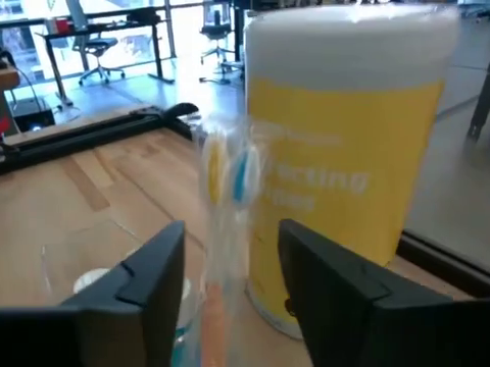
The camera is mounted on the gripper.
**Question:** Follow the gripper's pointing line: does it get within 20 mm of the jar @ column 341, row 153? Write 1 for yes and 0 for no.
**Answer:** 0

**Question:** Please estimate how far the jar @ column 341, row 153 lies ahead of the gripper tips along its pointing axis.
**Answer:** 6.0 cm.

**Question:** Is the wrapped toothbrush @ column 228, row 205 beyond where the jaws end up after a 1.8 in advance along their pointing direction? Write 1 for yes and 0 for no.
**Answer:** 0

